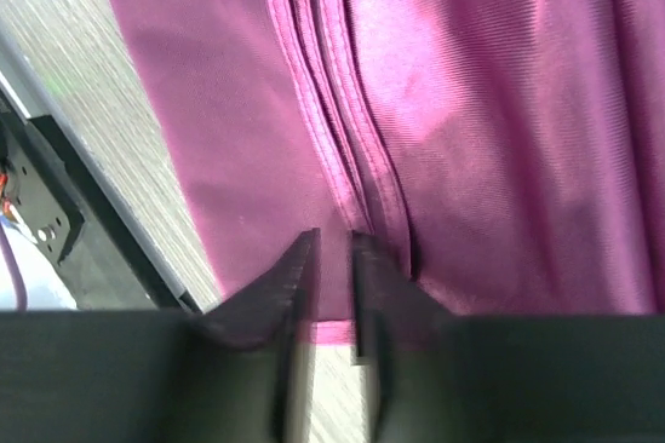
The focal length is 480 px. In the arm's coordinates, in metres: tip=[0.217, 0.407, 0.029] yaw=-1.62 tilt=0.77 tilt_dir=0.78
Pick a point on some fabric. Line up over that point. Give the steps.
Fabric: pixel (447, 76)
Going straight down, the gripper lands at: (345, 235)
Gap right in the image ≈ 0.031 m
Gap up in the image ≈ 0.055 m
Image right, in the arm's axes = (cos(yaw), sin(yaw)) = (cos(-1.62), sin(-1.62)) = (-0.049, -0.999)
Image up, in the arm's axes = (-sin(yaw), cos(yaw)) = (0.999, -0.049)
Move = gap right × image right + gap up × image up = 0.031 × (-0.049, -0.999) + 0.055 × (0.999, -0.049) = (0.053, -0.034) m
Target = tip + move = (0.217, 0.407) + (0.053, -0.034) = (0.270, 0.373) m
Length of the move = √(0.053² + (-0.034)²) = 0.063 m
Lined up already (within 0.02 m)? 0.063 ≥ 0.02, so no
